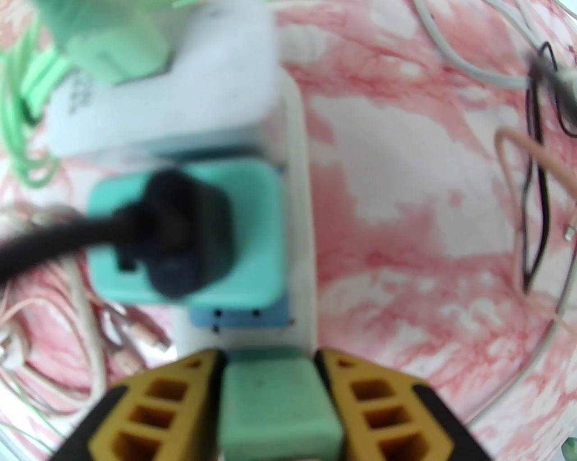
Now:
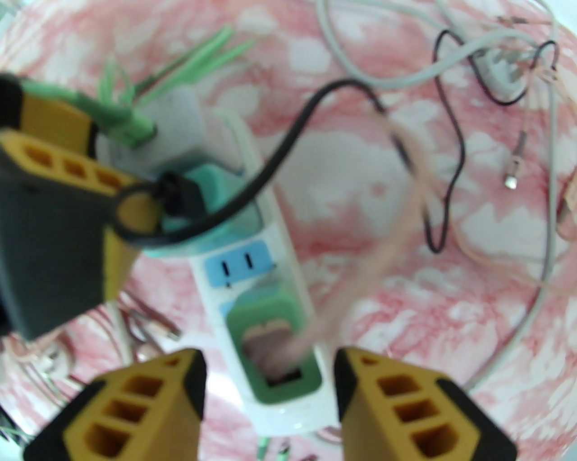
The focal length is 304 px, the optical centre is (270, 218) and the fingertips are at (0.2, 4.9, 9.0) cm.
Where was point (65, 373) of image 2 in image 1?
[21, 361]
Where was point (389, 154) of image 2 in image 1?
[473, 158]
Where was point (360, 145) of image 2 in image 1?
[444, 139]
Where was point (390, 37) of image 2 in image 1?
[478, 26]
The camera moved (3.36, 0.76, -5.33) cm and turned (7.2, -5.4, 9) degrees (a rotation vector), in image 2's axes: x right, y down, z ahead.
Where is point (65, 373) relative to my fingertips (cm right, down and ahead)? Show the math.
In image 1: (21, 361)
Lens distortion: too large to triangulate
Depth by eye ≈ 17.9 cm
Right of the camera ≈ -17.4 cm
Down from the camera ≈ 13.2 cm
From the fingertips = (right, down, depth) - fingertips = (-17.4, 13.2, 17.9) - (0.2, 4.9, 9.0) = (-17.6, 8.3, 8.9) cm
Between the fingers? no
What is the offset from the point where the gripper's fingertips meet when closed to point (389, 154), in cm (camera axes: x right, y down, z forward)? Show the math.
In image 1: (473, 158)
Lens distortion: too large to triangulate
Depth by eye ≈ 16.5 cm
Right of the camera ≈ 7.0 cm
Down from the camera ≈ -3.8 cm
From the fingertips = (right, down, depth) - fingertips = (7.0, -3.8, 16.5) - (0.2, 4.9, 9.0) = (6.8, -8.7, 7.5) cm
Between the fingers? no
